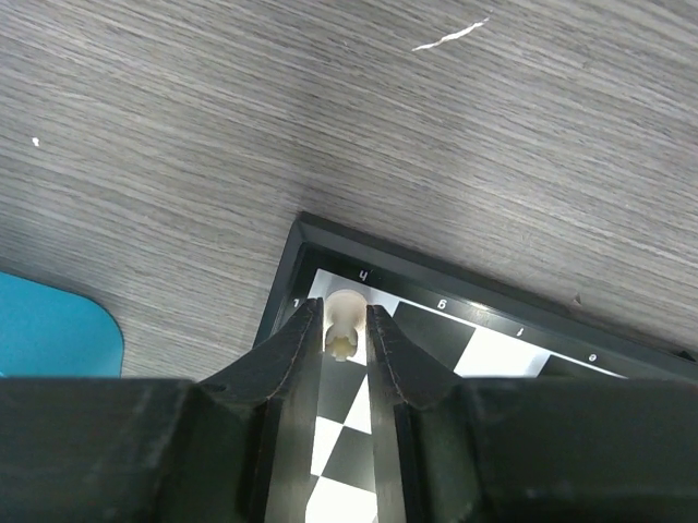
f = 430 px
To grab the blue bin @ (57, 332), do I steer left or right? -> The answer is left.
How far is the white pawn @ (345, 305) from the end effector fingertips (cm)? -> It measures 0.5 centimetres.
